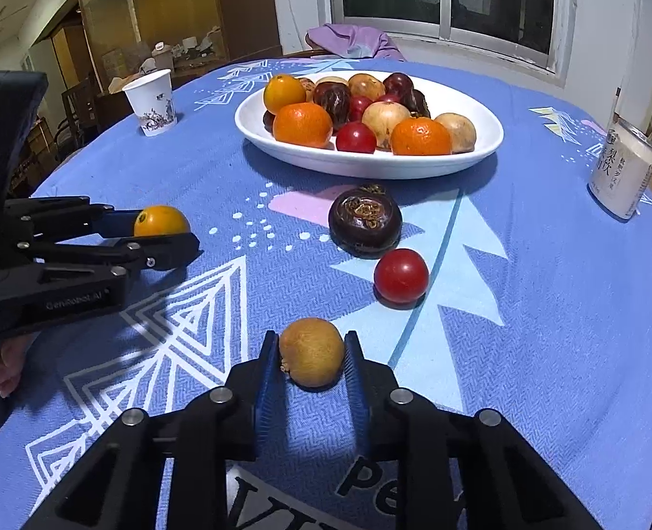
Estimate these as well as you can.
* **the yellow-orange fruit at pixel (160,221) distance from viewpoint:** 0.159 meters.
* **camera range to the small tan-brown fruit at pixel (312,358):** 0.110 meters.
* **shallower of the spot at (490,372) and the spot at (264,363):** The spot at (264,363).
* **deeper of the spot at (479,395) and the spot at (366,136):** The spot at (366,136).
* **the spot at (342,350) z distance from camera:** 0.115 meters.
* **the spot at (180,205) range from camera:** 0.216 meters.
